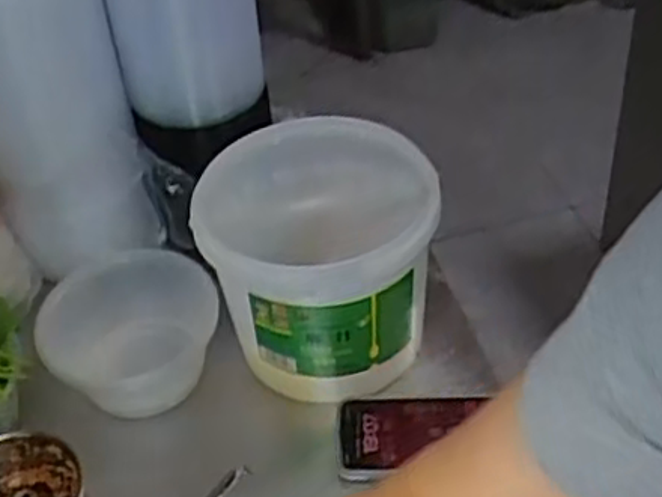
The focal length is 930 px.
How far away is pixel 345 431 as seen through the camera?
33.16 inches

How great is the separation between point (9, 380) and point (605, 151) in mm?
1740

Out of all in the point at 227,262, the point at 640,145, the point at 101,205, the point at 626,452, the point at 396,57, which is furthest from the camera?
the point at 396,57

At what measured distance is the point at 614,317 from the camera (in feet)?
1.056

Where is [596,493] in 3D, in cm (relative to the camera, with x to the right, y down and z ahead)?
(9.4, 8.7, 33.2)

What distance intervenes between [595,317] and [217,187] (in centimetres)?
55.2

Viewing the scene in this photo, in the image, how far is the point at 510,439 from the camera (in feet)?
1.266

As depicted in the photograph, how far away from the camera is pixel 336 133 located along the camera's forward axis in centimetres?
88.2

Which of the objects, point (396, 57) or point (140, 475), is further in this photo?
point (396, 57)

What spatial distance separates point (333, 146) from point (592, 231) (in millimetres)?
1417

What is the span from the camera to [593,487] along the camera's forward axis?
0.331 metres

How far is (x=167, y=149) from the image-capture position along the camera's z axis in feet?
3.218

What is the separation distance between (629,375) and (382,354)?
0.538m

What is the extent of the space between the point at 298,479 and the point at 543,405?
1.672 ft

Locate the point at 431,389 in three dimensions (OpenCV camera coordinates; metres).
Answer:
(0.095, 0.133, 0.880)

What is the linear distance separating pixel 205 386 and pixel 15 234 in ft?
0.949

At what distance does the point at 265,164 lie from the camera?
0.877m

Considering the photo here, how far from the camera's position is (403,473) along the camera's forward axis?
16.33 inches

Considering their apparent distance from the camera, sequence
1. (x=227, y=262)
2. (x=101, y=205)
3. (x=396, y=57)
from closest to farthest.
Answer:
1. (x=227, y=262)
2. (x=101, y=205)
3. (x=396, y=57)

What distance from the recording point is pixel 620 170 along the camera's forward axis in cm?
176.8

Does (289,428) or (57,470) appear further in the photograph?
(289,428)

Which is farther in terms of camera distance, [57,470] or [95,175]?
[95,175]

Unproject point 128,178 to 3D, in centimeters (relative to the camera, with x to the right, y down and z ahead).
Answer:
(-21.8, -7.5, 99.8)
